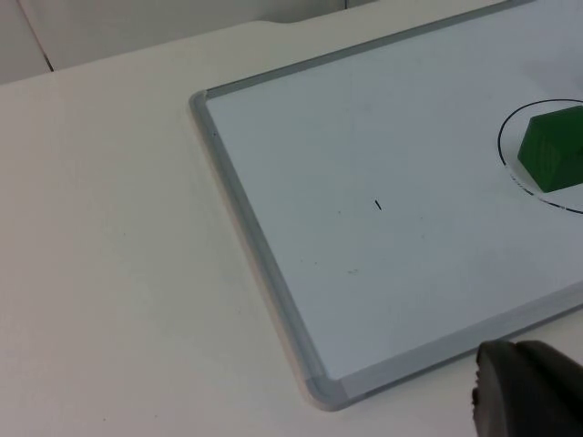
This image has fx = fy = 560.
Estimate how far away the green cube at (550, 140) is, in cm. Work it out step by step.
True size ≈ 6.6 cm
Edge pixels: (550, 113), (550, 190)
Apparent size = 190 - 113 = 77 px
Depth = focal length × true size / apparent size = 560 × 6.6 / 77 = 48.0 cm
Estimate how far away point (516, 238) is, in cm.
46.5
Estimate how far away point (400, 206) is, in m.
0.498
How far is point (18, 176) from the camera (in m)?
0.565
